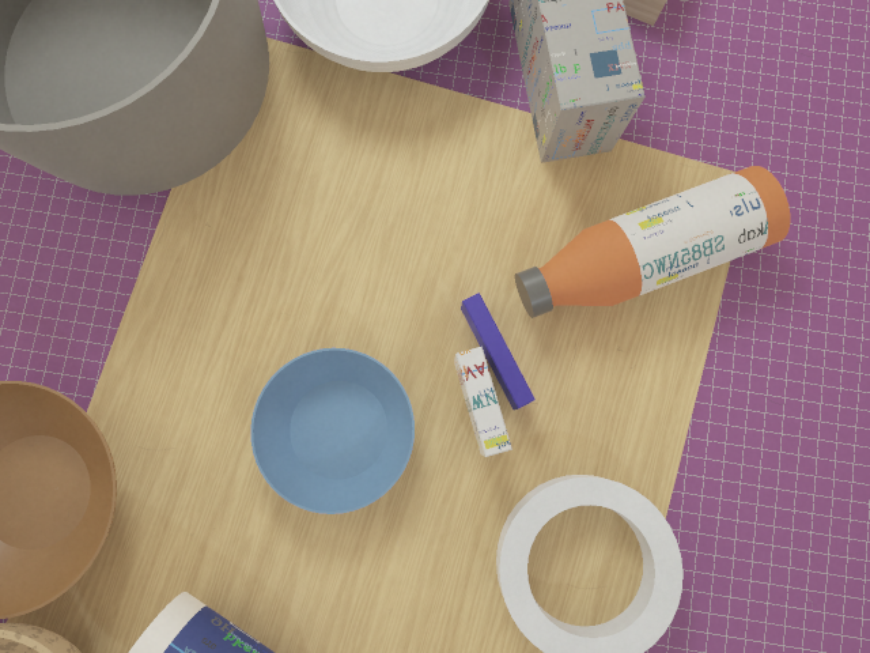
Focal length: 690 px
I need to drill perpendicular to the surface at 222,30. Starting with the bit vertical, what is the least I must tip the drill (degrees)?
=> 89
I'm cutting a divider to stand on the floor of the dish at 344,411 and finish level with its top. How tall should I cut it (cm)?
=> 2.6
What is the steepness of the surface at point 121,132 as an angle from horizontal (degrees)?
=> 89
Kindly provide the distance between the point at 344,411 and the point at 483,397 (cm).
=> 9.9
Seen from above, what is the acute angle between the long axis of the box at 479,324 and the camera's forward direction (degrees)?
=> 25
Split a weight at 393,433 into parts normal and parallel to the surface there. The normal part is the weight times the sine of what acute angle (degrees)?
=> 40
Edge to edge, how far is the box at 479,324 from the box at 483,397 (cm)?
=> 0.4
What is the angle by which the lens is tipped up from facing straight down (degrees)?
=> 9
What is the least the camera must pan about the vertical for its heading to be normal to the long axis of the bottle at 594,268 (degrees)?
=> 21
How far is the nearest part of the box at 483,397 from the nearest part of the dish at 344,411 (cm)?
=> 3.4
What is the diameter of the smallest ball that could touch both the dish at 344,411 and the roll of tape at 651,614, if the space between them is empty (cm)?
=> 7.2
